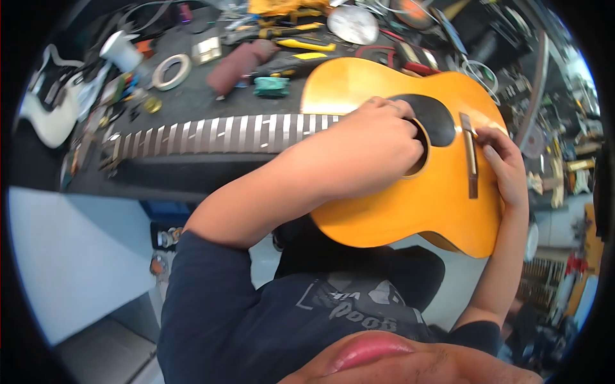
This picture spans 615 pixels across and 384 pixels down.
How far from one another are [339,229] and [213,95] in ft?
1.108

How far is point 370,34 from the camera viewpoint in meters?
0.353

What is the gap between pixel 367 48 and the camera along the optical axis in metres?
0.357

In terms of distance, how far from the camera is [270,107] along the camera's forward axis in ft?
1.086

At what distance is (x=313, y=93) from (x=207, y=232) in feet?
0.777

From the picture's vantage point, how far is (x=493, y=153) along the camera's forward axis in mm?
206

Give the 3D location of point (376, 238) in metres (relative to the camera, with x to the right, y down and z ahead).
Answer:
(0.084, 0.061, 0.240)

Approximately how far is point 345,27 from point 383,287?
59.8 cm

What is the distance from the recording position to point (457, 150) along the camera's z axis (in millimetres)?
252

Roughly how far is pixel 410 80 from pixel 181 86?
1.490 ft

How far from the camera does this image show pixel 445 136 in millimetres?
329

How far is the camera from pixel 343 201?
238 mm

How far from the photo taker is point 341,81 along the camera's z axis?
9.65 inches

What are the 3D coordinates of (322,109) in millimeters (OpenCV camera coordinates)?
(15, -108, 244)

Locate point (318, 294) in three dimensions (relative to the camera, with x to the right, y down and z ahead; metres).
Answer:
(0.012, 0.158, 0.269)

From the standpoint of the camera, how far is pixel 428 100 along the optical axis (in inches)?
11.68

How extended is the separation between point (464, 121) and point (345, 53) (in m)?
0.282
